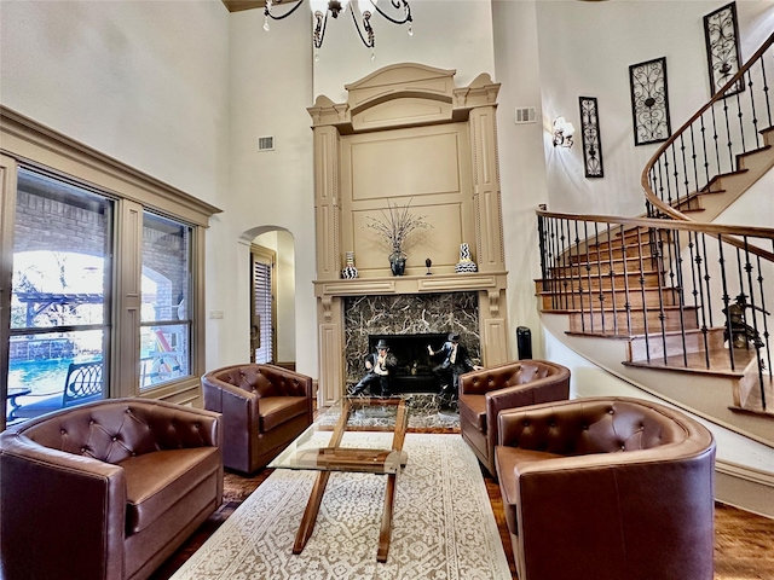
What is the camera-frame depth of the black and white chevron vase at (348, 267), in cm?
493.0
